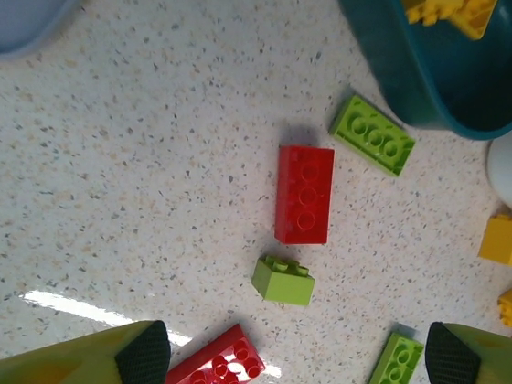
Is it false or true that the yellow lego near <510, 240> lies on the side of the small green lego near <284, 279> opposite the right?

False.

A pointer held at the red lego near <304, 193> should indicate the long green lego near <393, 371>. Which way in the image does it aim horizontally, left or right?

Right.

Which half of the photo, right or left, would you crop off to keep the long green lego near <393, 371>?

Left.

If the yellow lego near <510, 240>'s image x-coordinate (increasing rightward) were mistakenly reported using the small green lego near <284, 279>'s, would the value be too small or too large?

Too small.

